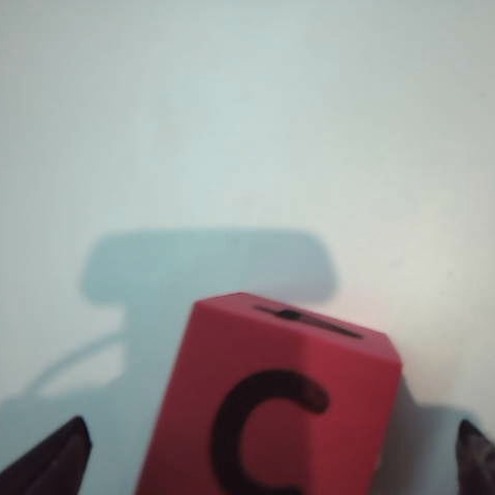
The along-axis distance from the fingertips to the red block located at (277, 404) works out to 0.010 metres.
